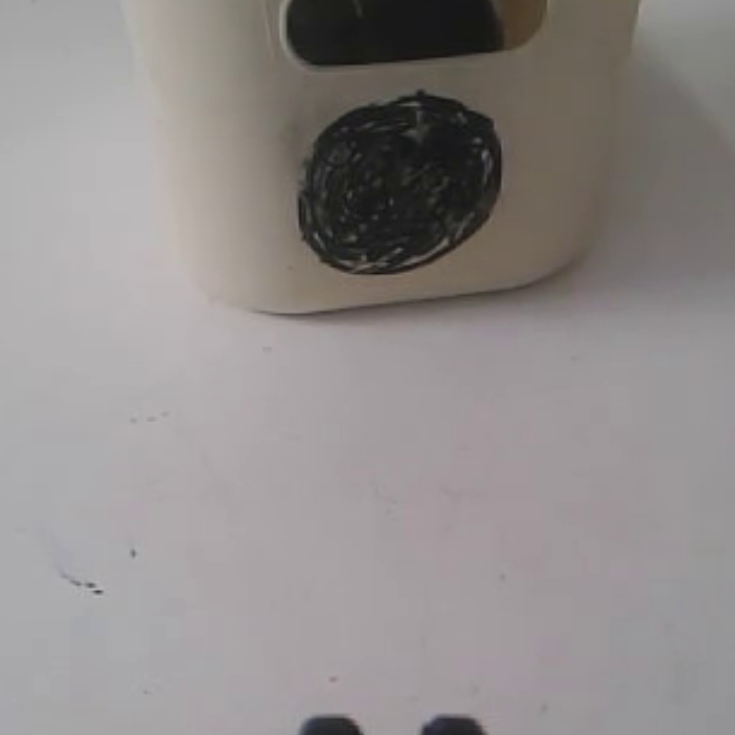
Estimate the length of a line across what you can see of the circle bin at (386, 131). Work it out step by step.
Actual size ≈ 14.7 cm
Edges: (160, 137), (613, 137)
Size in pixels = 613 - 160 = 453 px
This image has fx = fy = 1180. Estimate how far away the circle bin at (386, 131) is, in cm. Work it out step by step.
Depth = focal length · actual size / size in pixels = 1180 · 14.7 / 453 = 38.3 cm
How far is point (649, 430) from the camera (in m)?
0.37
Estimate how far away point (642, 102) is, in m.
0.55
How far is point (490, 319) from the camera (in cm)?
41.7
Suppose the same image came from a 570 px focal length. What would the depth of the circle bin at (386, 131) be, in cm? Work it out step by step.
Depth = focal length · actual size / size in pixels = 570 · 14.7 / 453 = 18.5 cm
